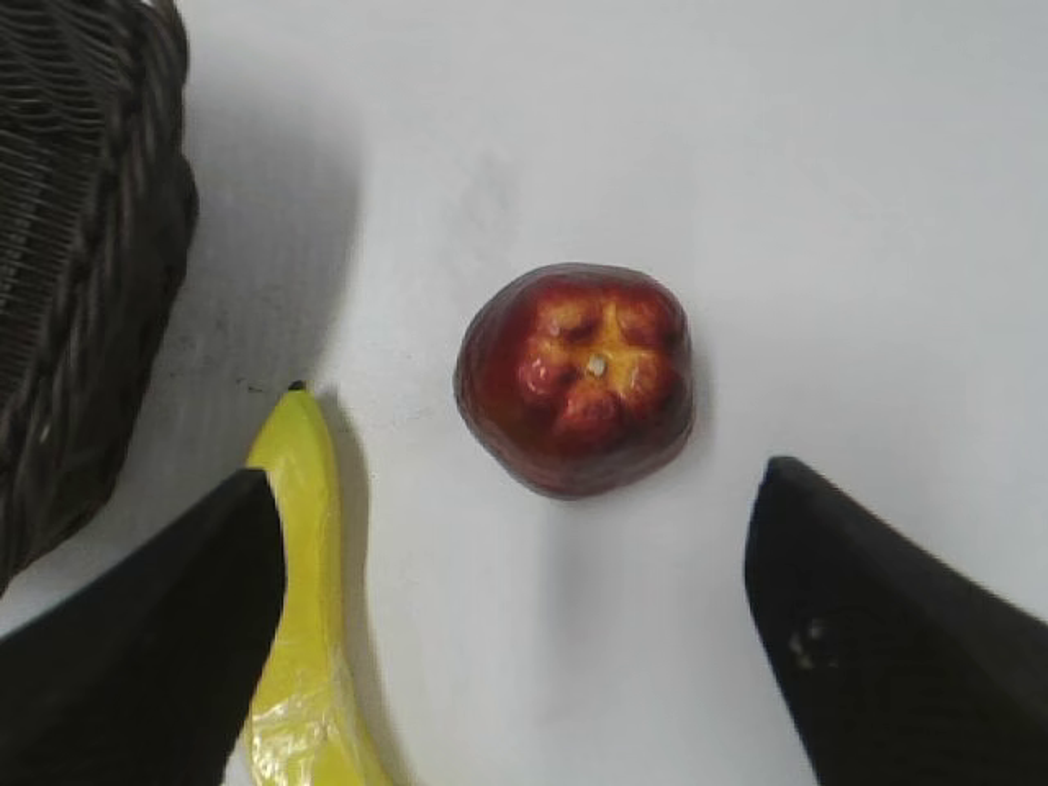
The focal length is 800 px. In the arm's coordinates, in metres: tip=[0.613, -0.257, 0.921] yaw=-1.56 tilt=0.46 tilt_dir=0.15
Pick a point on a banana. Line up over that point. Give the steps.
Banana: pixel (310, 608)
Going straight down, the gripper lands at: (537, 471)
Gap right in the image ≈ -0.066 m
Gap up in the image ≈ -0.041 m
Image right, in the arm's axes = (cos(yaw), sin(yaw)) = (cos(-1.56), sin(-1.56)) = (0.011, -1.000)
Image up, in the arm's axes = (-sin(yaw), cos(yaw)) = (1.000, 0.011)
Move = gap right * image right + gap up * image up = -0.066 * (0.011, -1.000) + (-0.041) * (1.000, 0.011) = (-0.042, 0.066) m
Target = tip + move = (0.613, -0.257) + (-0.042, 0.066) = (0.571, -0.191) m
Length of the move = sqrt((-0.042)^2 + 0.066^2) = 0.078 m
Already lined up (within 0.02 m)? 0.078 >= 0.02, so no
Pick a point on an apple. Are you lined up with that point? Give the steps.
Apple: pixel (575, 379)
Going straight down, the gripper lands at: (537, 471)
Gap right in the image ≈ 0.010 m
Gap up in the image ≈ 0.024 m
Image right, in the arm's axes = (cos(yaw), sin(yaw)) = (cos(-1.56), sin(-1.56)) = (0.011, -1.000)
Image up, in the arm's axes = (-sin(yaw), cos(yaw)) = (1.000, 0.011)
Move = gap right * image right + gap up * image up = 0.010 * (0.011, -1.000) + 0.024 * (1.000, 0.011) = (0.024, -0.010) m
Target = tip + move = (0.613, -0.257) + (0.024, -0.010) = (0.637, -0.267) m
Length of the move = sqrt(0.024^2 + (-0.010)^2) = 0.026 m
Lined up (within 0.02 m)? 0.026 >= 0.02, so no
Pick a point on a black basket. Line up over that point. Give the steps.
Black basket: pixel (74, 261)
Going straight down, the gripper lands at: (537, 471)
Gap right in the image ≈ -0.093 m
Gap up in the image ≈ 0.049 m
Image right, in the arm's axes = (cos(yaw), sin(yaw)) = (cos(-1.56), sin(-1.56)) = (0.011, -1.000)
Image up, in the arm's axes = (-sin(yaw), cos(yaw)) = (1.000, 0.011)
Move = gap right * image right + gap up * image up = -0.093 * (0.011, -1.000) + 0.049 * (1.000, 0.011) = (0.048, 0.094) m
Target = tip + move = (0.613, -0.257) + (0.048, 0.094) = (0.661, -0.163) m
Length of the move = sqrt(0.048^2 + 0.094^2) = 0.106 m
Already lined up (within 0.02 m)? 0.106 >= 0.02, so no
